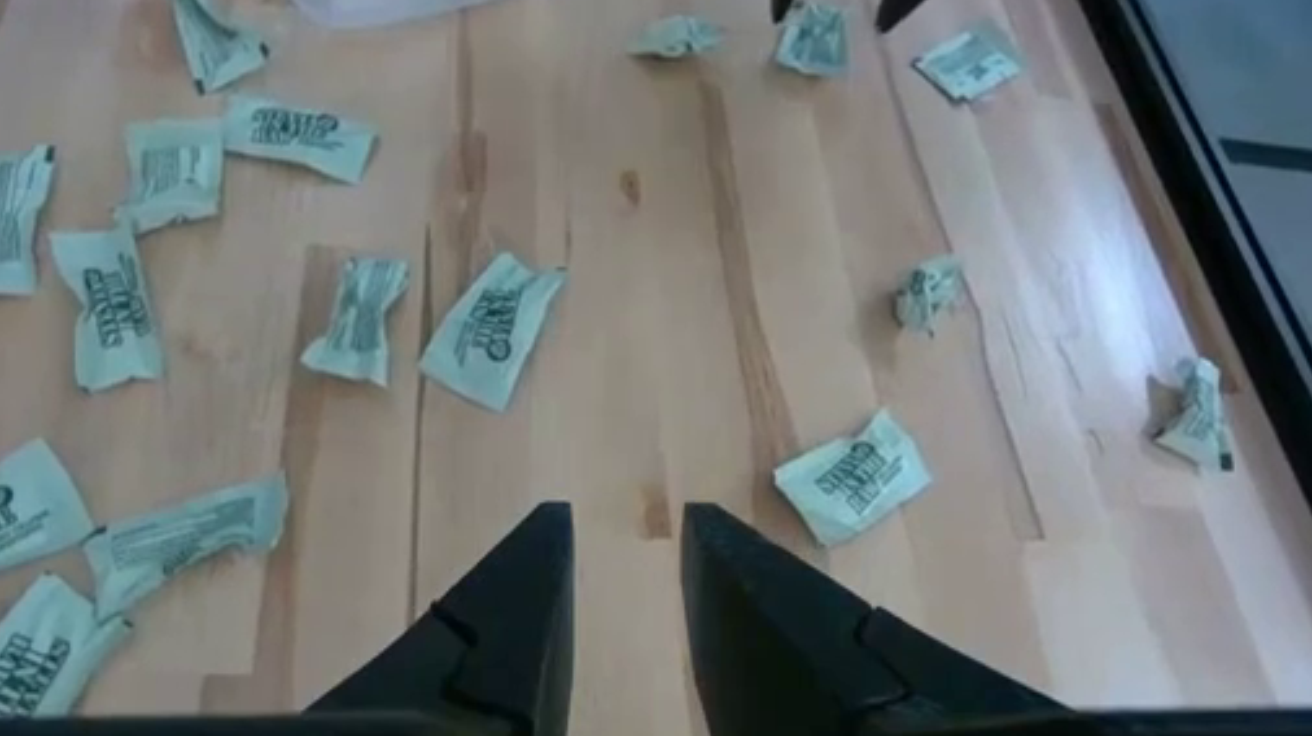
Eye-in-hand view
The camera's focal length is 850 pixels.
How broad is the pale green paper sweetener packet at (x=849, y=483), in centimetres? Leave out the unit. 3.2
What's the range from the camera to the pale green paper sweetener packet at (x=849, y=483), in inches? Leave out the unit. 12.0
